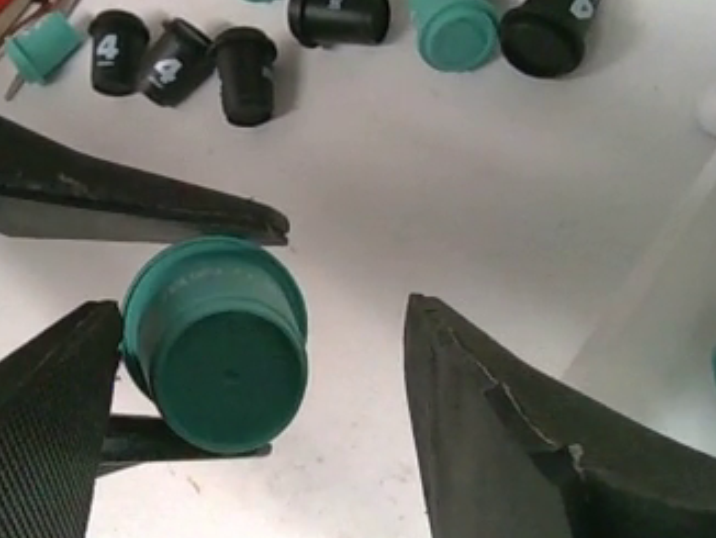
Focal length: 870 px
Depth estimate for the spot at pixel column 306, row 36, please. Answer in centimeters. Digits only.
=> 42
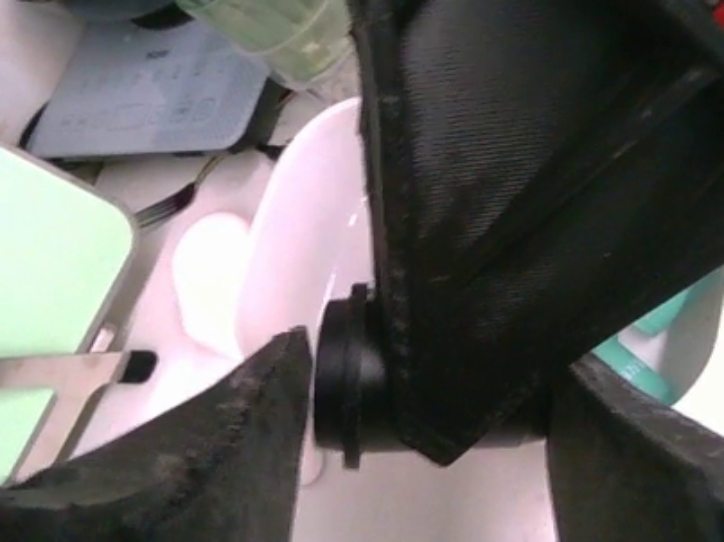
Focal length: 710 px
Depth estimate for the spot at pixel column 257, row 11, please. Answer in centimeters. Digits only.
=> 38
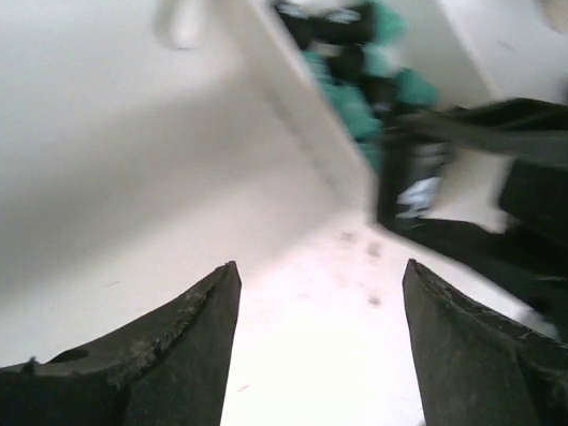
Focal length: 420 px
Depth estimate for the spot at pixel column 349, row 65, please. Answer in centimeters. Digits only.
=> 32
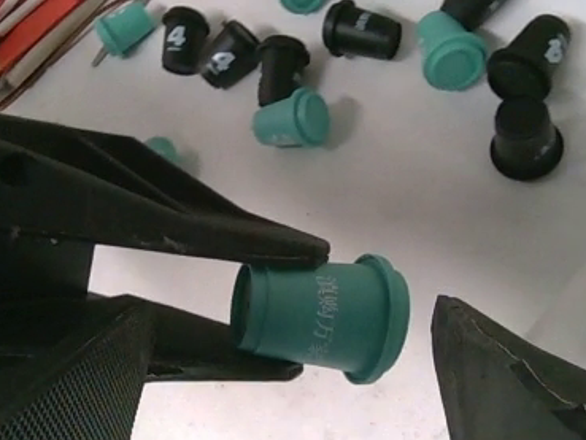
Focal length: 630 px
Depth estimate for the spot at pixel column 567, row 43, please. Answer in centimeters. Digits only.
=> 34
